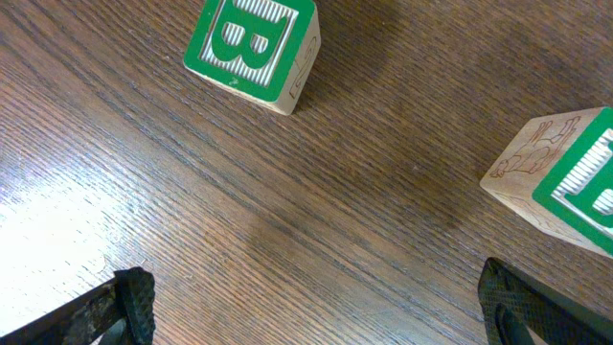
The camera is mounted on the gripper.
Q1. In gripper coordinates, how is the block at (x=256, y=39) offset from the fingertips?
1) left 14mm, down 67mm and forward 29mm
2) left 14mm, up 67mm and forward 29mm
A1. 2)

